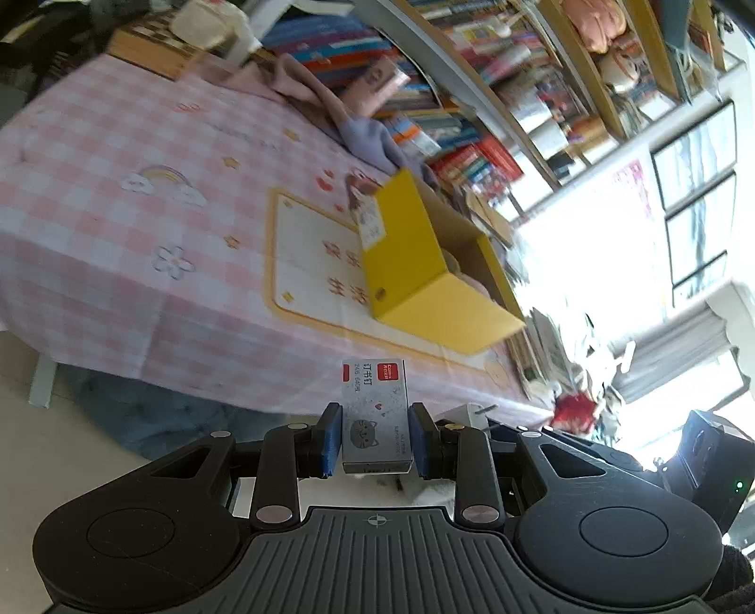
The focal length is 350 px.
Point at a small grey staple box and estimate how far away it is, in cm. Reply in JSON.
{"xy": [375, 416], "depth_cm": 12.7}
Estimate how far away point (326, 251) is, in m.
0.448
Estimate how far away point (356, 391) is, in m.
0.132
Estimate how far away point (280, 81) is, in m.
0.513
